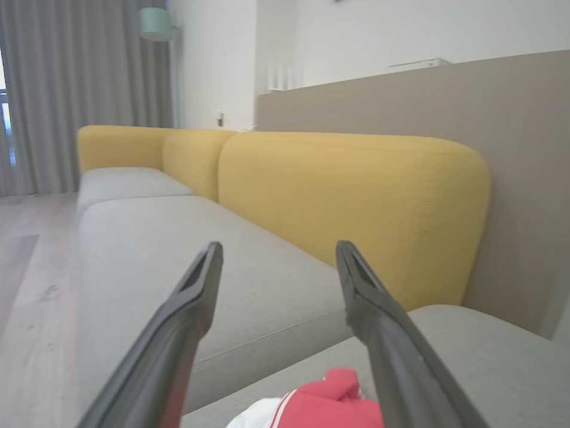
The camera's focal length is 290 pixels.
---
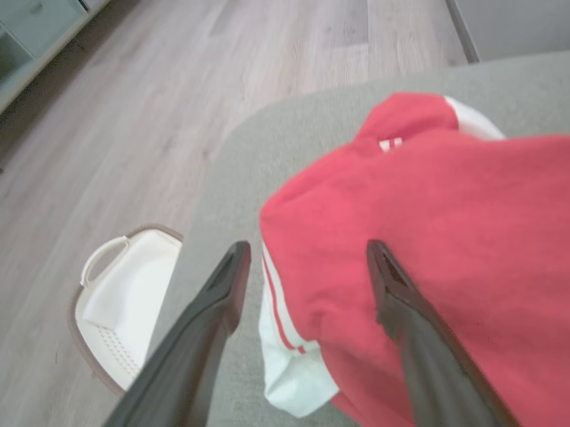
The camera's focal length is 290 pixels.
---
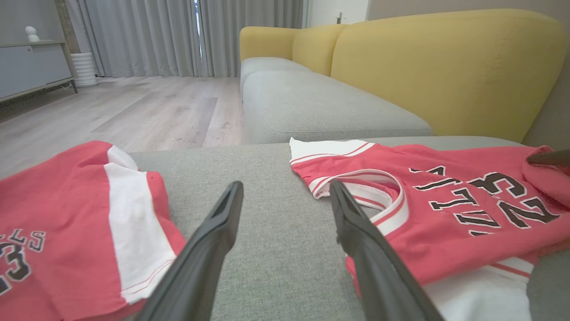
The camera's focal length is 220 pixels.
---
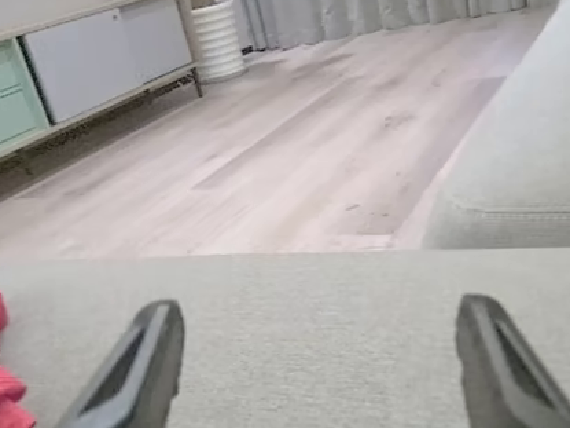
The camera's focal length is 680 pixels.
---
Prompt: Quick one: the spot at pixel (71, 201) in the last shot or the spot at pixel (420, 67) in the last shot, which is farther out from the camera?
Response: spot at pixel (420, 67) in the last shot

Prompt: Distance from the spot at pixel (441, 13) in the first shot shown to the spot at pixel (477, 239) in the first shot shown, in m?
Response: 0.869

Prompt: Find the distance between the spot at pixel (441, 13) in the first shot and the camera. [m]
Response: 1.081

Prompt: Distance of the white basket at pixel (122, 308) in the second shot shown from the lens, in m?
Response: 0.596

